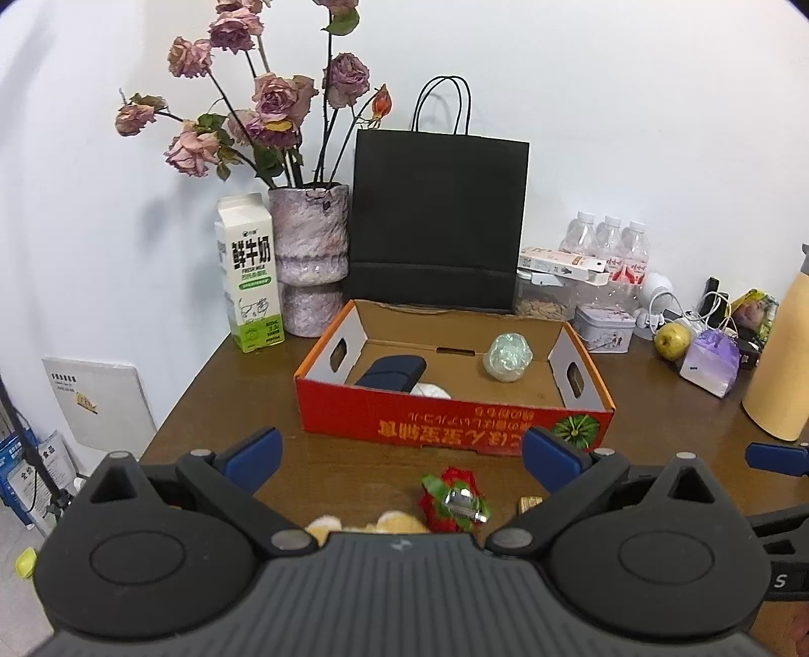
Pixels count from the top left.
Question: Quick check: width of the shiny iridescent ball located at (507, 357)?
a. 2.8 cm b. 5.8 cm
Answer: b

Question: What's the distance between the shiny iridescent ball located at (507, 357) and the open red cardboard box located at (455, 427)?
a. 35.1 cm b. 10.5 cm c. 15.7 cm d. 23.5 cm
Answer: c

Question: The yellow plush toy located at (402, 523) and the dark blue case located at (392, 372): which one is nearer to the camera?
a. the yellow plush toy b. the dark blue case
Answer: a

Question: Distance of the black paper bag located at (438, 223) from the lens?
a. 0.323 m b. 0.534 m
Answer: b

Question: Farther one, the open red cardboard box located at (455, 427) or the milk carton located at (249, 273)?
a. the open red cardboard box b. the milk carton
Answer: b

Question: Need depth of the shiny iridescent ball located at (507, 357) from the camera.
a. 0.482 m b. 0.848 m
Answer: a

